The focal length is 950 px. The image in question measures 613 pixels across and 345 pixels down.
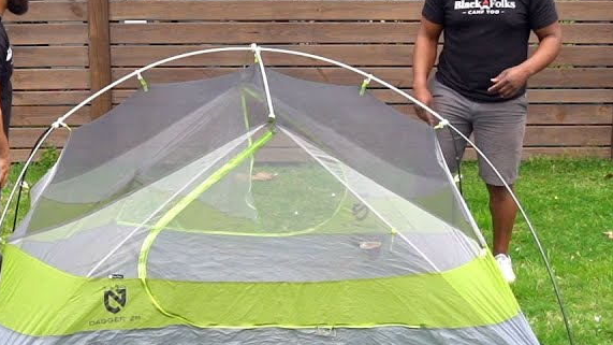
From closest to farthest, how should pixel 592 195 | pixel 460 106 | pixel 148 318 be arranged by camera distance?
pixel 148 318, pixel 460 106, pixel 592 195

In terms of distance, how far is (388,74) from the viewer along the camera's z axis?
6644mm

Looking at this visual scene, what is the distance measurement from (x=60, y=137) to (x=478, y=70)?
3.40m

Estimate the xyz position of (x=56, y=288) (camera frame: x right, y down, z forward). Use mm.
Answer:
(-922, 427, 3436)

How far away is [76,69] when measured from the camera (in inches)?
255

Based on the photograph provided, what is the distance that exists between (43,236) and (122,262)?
1.40 feet

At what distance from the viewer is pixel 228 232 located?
3.61 m

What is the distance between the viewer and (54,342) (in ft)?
11.1

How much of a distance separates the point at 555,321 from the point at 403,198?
1089 mm

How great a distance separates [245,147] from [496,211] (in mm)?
1612

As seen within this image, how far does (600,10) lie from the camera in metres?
6.74

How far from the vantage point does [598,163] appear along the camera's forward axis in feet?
22.7

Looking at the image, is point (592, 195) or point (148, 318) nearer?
point (148, 318)

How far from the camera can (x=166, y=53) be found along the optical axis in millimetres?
6502

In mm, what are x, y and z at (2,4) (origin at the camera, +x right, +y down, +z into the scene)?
(-1201, -662, 3684)

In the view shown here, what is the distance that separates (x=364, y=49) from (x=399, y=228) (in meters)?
3.19

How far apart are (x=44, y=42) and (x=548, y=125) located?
11.8 feet

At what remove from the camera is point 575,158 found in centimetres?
696

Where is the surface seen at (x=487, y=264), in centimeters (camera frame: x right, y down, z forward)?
(70, 36, 371)

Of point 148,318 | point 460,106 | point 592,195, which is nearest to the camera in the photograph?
point 148,318

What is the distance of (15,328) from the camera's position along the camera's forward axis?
3.43 m

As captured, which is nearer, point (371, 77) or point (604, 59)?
point (371, 77)

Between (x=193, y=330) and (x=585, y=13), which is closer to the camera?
(x=193, y=330)
